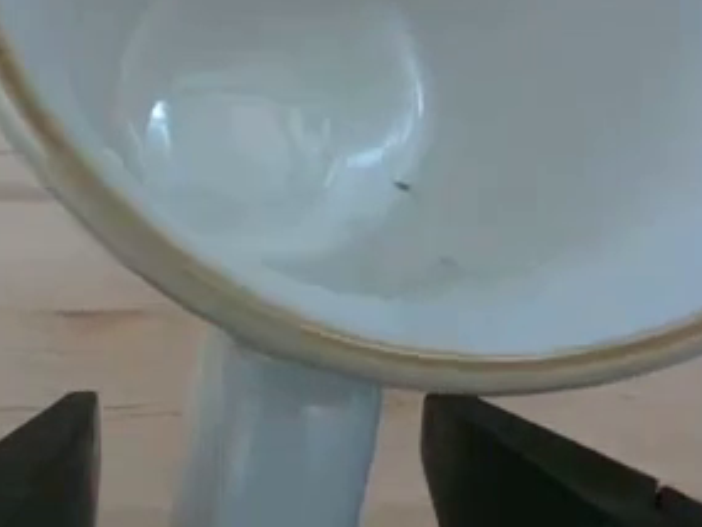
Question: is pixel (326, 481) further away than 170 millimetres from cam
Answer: nope

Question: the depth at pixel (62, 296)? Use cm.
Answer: 16.7 centimetres

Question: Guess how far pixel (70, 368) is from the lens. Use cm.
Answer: 16.8 centimetres

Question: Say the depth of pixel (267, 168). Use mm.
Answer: 173 millimetres

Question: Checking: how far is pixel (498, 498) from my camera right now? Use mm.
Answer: 90 millimetres

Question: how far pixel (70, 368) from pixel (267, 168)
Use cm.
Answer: 6.1 centimetres

